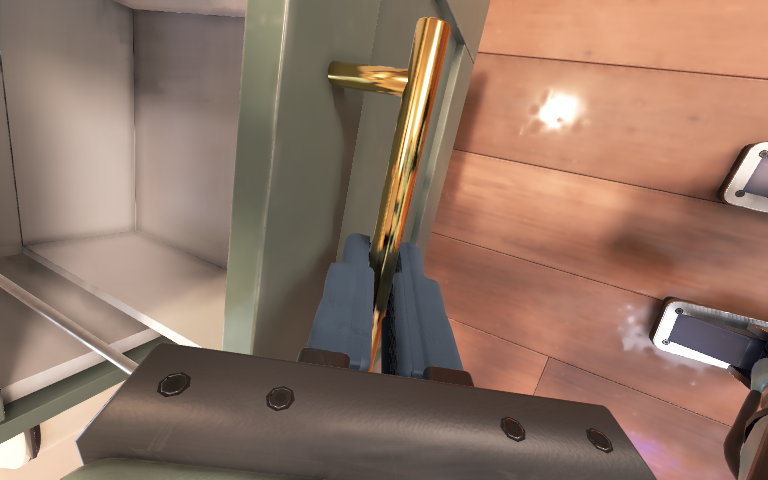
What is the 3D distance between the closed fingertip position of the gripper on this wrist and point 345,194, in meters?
0.04

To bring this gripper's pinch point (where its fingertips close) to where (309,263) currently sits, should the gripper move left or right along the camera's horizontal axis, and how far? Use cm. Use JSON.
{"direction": "left", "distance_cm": 3.4}

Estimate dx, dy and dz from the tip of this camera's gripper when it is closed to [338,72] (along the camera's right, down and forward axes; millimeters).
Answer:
(-15, -76, -29)

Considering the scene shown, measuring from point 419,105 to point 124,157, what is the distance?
608 millimetres

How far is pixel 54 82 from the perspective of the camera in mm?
426

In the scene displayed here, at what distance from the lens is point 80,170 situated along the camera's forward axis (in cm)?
47.8

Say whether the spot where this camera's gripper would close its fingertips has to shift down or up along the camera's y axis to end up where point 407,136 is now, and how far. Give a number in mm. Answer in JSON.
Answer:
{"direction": "up", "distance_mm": 49}

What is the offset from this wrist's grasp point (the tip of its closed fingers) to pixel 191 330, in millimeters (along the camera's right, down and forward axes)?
(-207, 87, 195)

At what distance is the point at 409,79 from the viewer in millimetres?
113

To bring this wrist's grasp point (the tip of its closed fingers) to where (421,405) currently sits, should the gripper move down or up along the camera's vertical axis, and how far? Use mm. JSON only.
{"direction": "down", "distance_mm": 20}

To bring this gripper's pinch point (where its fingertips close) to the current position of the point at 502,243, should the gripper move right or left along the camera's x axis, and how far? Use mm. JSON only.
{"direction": "right", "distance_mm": 191}

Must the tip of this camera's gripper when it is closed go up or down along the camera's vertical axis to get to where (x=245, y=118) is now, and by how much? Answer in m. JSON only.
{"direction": "up", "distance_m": 0.055}

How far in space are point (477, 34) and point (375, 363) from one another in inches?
13.68

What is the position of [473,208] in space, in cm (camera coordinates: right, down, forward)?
(14.5, -5.1, 51.5)

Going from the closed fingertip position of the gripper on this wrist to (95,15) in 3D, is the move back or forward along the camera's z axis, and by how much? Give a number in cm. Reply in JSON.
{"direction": "forward", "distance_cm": 29.0}

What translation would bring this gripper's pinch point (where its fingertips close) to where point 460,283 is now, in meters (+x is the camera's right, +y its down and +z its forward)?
(0.134, 0.063, 0.393)

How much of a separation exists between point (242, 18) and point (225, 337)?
0.43 metres

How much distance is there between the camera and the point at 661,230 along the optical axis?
1.393ft

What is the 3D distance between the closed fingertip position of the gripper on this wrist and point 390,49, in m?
0.12

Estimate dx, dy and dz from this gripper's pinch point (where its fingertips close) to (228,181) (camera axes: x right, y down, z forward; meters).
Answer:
(-0.224, -0.097, 0.312)
